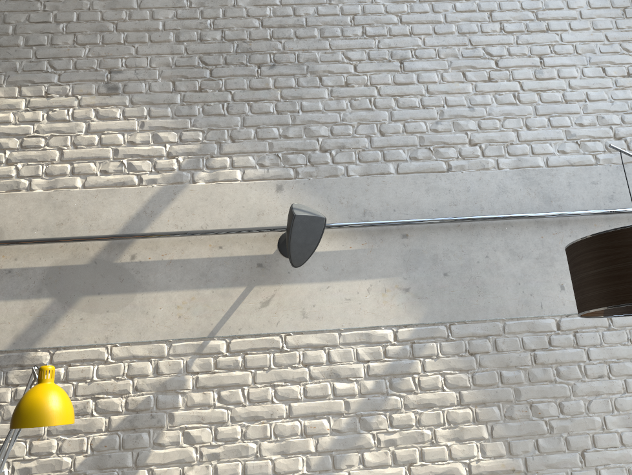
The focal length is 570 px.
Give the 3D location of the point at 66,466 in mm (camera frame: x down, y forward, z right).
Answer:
(1006, 2601, -1100)

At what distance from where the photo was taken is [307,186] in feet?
9.76

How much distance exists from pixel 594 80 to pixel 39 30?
10.3ft

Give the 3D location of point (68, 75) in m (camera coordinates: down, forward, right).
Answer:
(-0.88, 3.08, -1.35)

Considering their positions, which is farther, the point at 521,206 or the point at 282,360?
the point at 521,206

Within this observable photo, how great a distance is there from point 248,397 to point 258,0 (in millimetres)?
2176

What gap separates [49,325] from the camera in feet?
9.01

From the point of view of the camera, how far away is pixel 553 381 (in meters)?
2.79

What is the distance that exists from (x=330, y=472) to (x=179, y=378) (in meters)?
0.81

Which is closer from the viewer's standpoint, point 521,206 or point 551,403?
point 551,403

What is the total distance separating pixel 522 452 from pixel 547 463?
0.38ft

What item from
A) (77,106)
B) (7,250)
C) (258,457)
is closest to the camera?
(258,457)

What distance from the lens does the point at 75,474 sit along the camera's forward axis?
2.60 m

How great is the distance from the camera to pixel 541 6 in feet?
10.9

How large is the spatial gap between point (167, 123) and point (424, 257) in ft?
5.00

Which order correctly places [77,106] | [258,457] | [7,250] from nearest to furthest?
[258,457], [7,250], [77,106]

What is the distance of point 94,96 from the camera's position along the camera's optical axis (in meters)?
3.06

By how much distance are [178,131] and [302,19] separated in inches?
38.2

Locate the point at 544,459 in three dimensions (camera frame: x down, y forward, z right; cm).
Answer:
(102, 269, 105)

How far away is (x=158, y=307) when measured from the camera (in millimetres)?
2787

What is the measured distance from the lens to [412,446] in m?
2.69

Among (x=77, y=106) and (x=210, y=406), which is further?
(x=77, y=106)

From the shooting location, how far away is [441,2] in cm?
330
